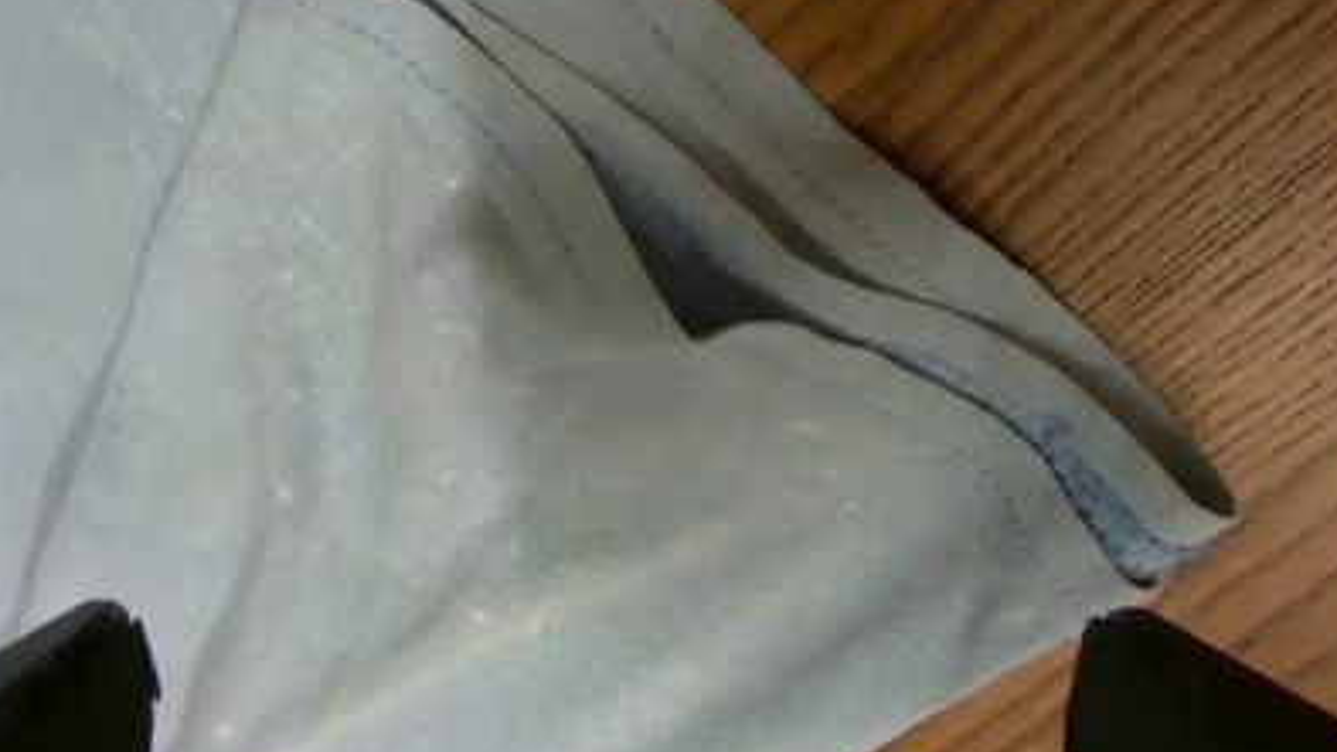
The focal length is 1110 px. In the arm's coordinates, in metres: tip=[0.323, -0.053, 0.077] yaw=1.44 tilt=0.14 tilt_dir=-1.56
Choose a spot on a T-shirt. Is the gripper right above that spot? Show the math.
T-shirt: at (216, 243)
Where the gripper would land: (690, 251)
Error right in the picture ~ -0.079 m
Error up in the picture ~ -0.005 m
Picture right, in the arm's axes = (cos(yaw), sin(yaw)) = (cos(1.44), sin(1.44)) = (0.130, 0.991)
Picture up, in the arm's axes = (-sin(yaw), cos(yaw)) = (-0.991, 0.130)
Move = error right * picture right + error up * picture up = -0.079 * (0.130, 0.991) + (-0.005) * (-0.991, 0.130) = (-0.005, -0.079) m
New position = tip + move = (0.323, -0.053) + (-0.005, -0.079) = (0.318, -0.132) m
Distance to move = sqrt((-0.005)**2 + (-0.079)**2) = 0.079 m
Lined up (within 0.02 m)? 0.079 >= 0.02, so no
